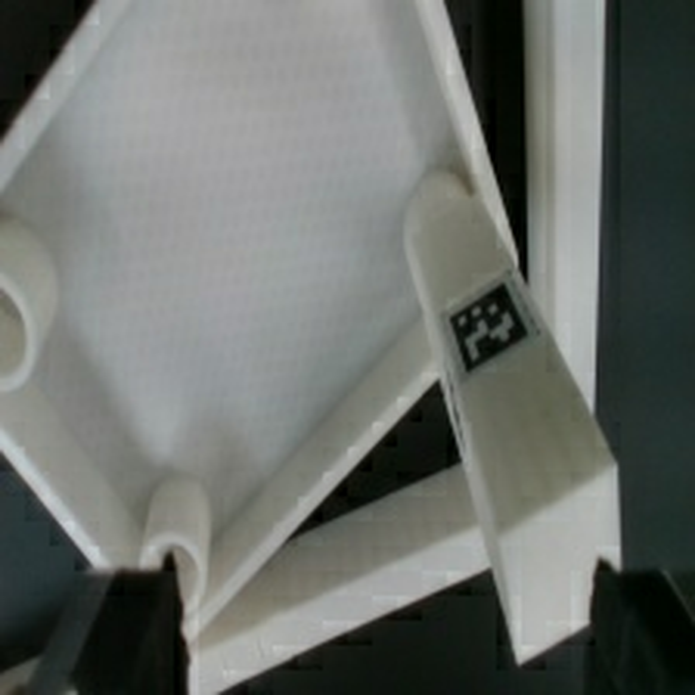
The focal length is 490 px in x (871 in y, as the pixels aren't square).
camera range to pixel <125, 352>: 24.0 cm
camera range to pixel <169, 44>: 20.1 cm
camera range to pixel <532, 417>: 14.2 cm
camera range to pixel <66, 373>: 23.9 cm
